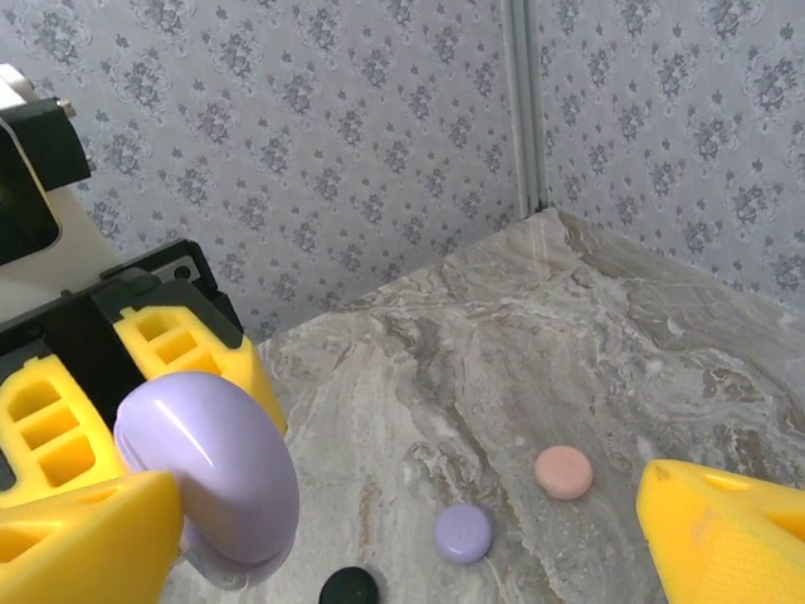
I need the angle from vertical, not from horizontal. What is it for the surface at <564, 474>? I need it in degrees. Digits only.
83

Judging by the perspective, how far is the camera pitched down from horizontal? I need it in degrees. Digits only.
35

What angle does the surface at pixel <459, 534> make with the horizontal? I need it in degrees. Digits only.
4

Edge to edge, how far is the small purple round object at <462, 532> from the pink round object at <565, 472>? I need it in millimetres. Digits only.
58

